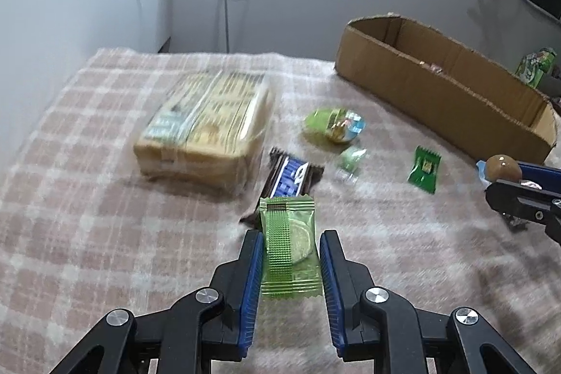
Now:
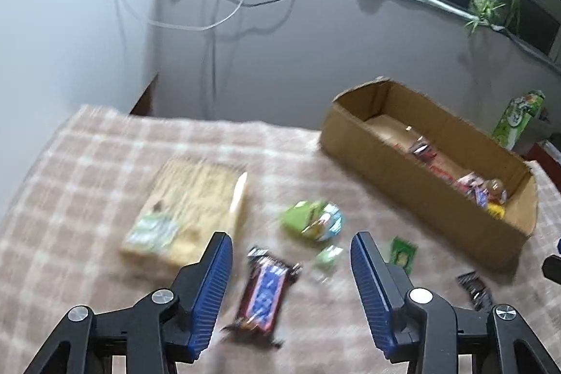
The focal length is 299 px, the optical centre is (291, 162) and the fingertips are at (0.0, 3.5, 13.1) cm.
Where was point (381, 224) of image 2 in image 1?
[403, 136]
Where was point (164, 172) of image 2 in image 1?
[183, 82]
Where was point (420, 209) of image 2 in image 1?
[439, 125]
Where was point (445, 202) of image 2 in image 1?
[467, 113]
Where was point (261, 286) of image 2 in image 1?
[282, 176]
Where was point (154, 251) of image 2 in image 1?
[171, 143]
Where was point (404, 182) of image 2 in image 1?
[424, 94]
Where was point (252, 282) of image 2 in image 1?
[272, 175]
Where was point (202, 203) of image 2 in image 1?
[223, 98]
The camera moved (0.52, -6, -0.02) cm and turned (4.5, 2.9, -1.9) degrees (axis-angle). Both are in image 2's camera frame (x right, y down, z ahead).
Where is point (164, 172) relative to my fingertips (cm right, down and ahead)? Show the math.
In image 1: (183, 82)
Lens distortion: too large to triangulate
Estimated depth ~ 23.1 cm
Right of the camera ~ -10.5 cm
Down from the camera ~ 0.8 cm
Offset = (right, down, depth) - fingertips = (-10.5, 0.8, 23.1) - (0.0, 3.5, 13.1) = (-10.5, -2.7, 10.0) cm
Would the fingertips close on that exact spot? no
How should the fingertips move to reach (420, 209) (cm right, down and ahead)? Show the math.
In image 1: (439, 125)
Lens distortion: too large to triangulate
Estimated depth ~ 28.1 cm
Right of the camera ~ 13.0 cm
Down from the camera ~ 4.7 cm
Offset = (right, down, depth) - fingertips = (13.0, 4.7, 28.1) - (0.0, 3.5, 13.1) = (13.0, 1.2, 15.0) cm
Would the fingertips close on that exact spot? no
